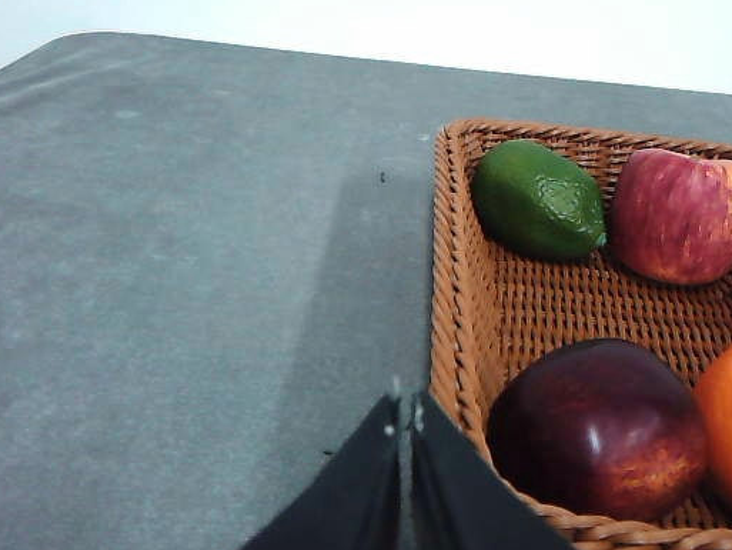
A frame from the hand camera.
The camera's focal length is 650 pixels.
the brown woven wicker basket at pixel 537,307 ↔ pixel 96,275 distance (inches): 9.1
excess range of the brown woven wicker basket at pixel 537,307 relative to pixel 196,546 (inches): 4.0
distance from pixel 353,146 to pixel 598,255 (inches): 8.7
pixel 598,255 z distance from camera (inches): 14.6
